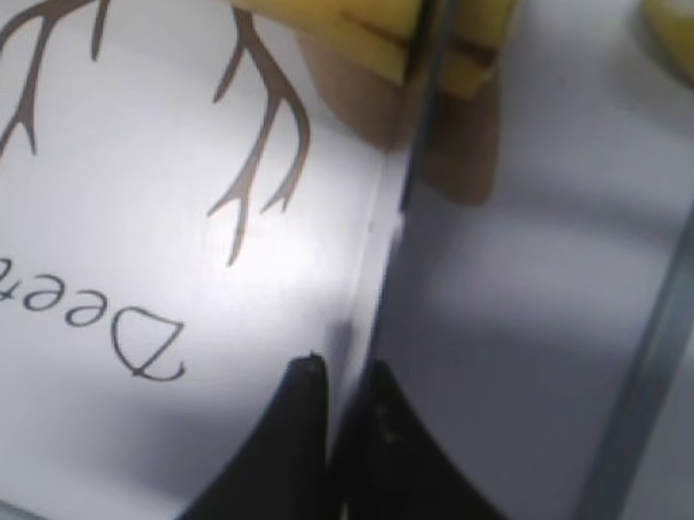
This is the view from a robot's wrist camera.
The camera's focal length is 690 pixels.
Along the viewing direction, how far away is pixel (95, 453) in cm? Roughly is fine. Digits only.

15

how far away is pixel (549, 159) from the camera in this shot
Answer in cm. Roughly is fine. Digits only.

13

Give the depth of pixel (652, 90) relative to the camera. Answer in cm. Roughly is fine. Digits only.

13

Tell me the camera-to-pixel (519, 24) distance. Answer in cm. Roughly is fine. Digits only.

13

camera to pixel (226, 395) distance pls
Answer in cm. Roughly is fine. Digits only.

14

